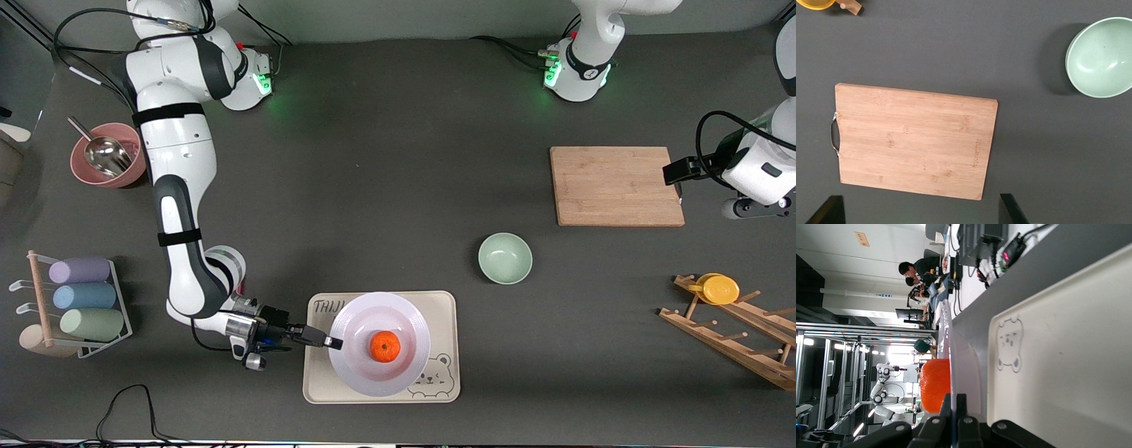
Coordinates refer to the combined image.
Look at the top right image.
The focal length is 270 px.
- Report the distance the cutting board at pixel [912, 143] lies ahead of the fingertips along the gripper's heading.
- In the pointing direction, the distance still to close between the jaws and the cutting board at pixel [912, 143] is 40.3 centimeters.
